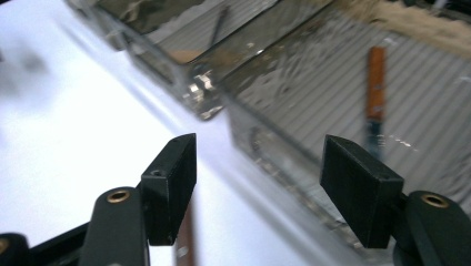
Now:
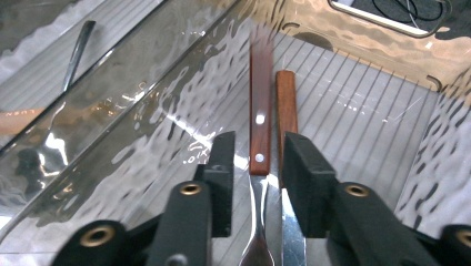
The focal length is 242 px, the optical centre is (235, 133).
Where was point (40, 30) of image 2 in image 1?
[193, 7]
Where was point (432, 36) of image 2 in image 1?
out of view
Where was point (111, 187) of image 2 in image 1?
[259, 87]
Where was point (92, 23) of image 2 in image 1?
[227, 7]
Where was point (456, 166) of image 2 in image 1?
out of view
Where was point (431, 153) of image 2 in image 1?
out of view
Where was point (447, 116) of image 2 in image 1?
out of view
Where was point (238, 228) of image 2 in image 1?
hidden
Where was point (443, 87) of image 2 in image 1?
out of view
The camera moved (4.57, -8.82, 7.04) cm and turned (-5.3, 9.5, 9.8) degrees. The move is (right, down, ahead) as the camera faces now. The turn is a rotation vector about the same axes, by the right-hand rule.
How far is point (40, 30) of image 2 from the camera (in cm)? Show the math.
Same point in image 1: (193, 7)
Lens distortion: small
Corrected for the turn = (193, 7) rotated by (5.3, -9.5, -9.8) degrees = (121, -17)
Shift in x = 121 - 40 = 81 px
Pixels from centre = 121 - 235 = -114 px
Depth = (focal length * move right - pixels from centre * move ahead) / shift = (242 * 4.57 - (-114) * 7.04) / 81 = (1105.94 - (-802.56)) / 81 = 1908.5 / 81 = 23.6 cm
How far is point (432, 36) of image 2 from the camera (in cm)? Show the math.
Same point in image 1: out of view, so can't triangulate
Depth: about 18.0 cm
